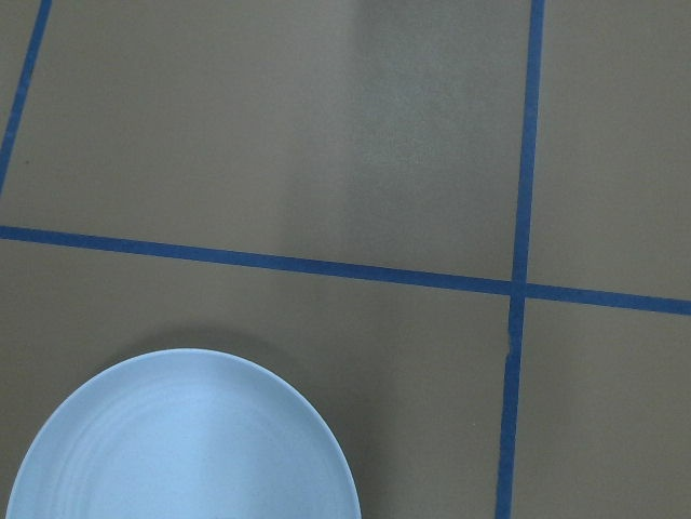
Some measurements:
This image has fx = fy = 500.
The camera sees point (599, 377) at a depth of 34.0 centimeters.
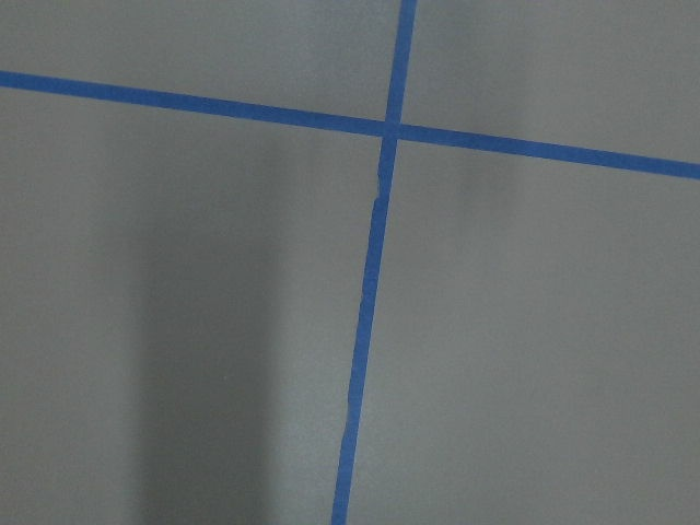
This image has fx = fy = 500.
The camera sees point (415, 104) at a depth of 33.1 centimeters.
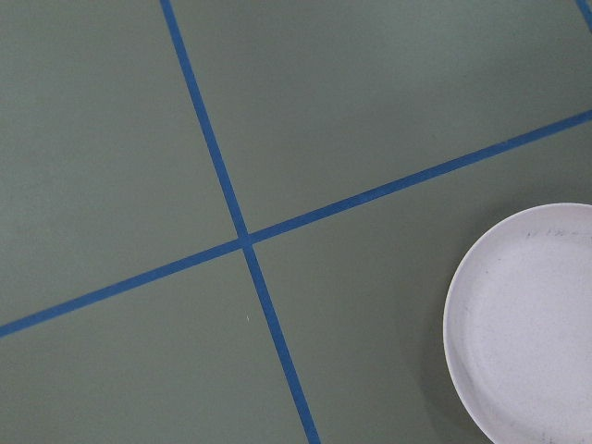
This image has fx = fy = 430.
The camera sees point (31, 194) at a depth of 42.3 centimeters.
